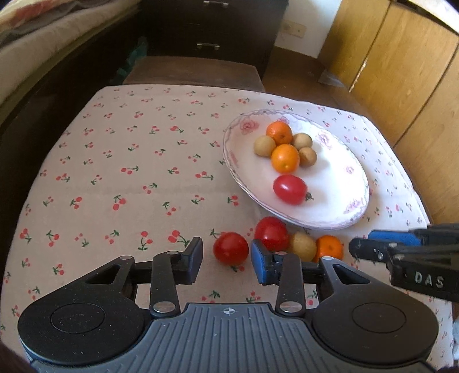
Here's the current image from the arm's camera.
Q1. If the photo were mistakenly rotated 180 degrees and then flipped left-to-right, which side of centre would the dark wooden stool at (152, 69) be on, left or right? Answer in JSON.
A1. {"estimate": "left"}

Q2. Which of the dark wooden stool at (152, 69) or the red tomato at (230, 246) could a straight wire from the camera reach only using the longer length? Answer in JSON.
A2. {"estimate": "the dark wooden stool"}

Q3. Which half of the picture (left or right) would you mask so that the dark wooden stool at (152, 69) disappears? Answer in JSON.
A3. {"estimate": "left"}

